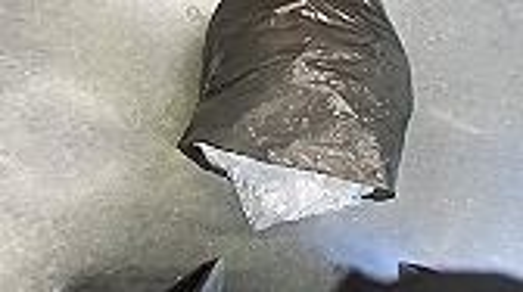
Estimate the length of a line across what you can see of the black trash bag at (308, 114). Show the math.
Real size ~ 22.8 cm
Edges: (197, 114), (409, 114)
Size in pixels = 409 - 197 = 212 px
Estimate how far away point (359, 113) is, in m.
0.262
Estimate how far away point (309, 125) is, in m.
0.259
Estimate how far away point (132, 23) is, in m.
0.405
